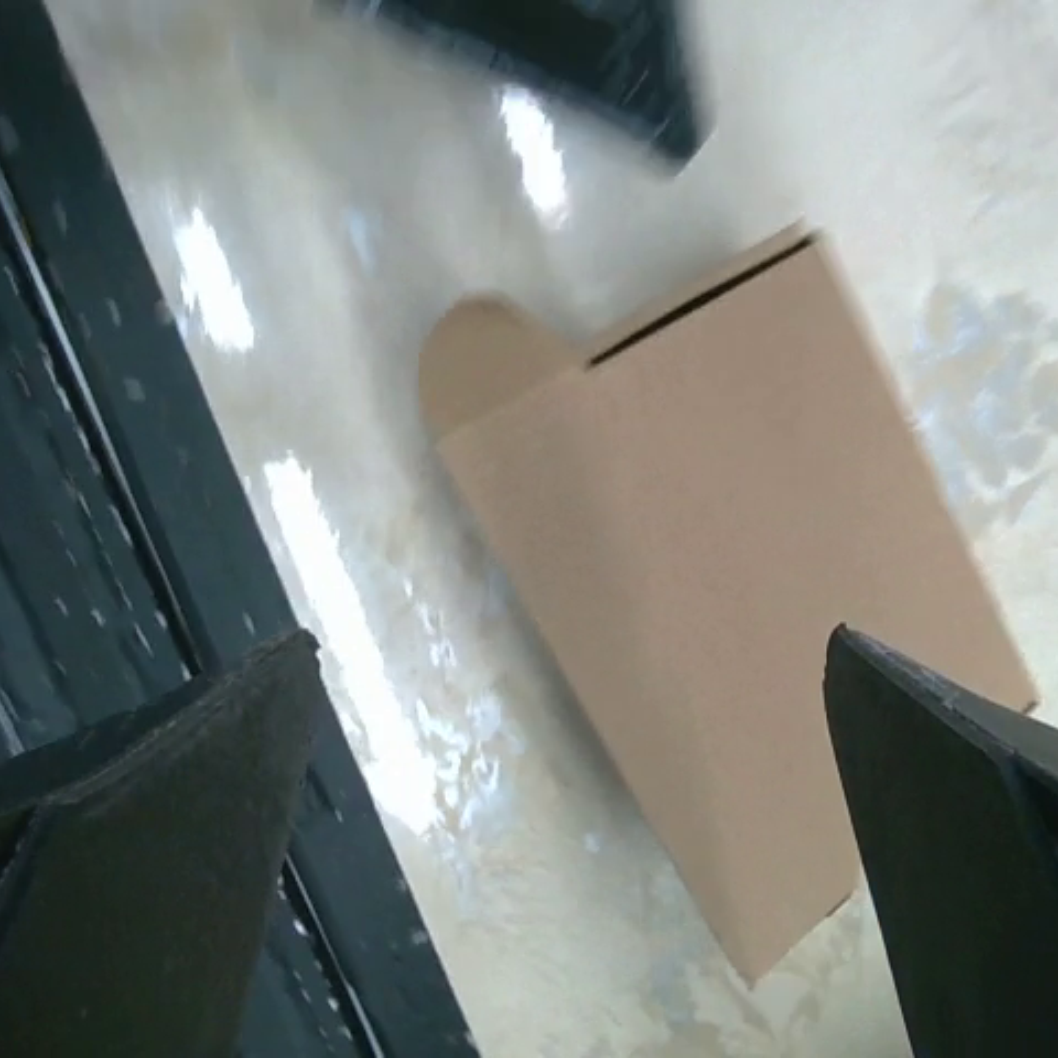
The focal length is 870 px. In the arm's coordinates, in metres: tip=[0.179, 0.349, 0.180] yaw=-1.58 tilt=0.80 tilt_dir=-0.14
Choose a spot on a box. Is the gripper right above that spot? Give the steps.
Box: at (699, 490)
Spot straight below the gripper: (528, 577)
Offset right in the picture ≈ 0.051 m
Offset up in the picture ≈ 0.023 m
Picture right, in the arm's axes = (cos(yaw), sin(yaw)) = (cos(-1.58), sin(-1.58)) = (-0.009, -1.000)
Picture up, in the arm's axes = (-sin(yaw), cos(yaw)) = (1.000, -0.009)
Move = offset right * picture right + offset up * picture up = 0.051 * (-0.009, -1.000) + 0.023 * (1.000, -0.009) = (0.023, -0.051) m
Target = tip + move = (0.179, 0.349) + (0.023, -0.051) = (0.202, 0.298) m
Distance to move = sqrt(0.023^2 + (-0.051)^2) = 0.056 m
Lined up (within 0.02 m)? 0.056 >= 0.02, so no
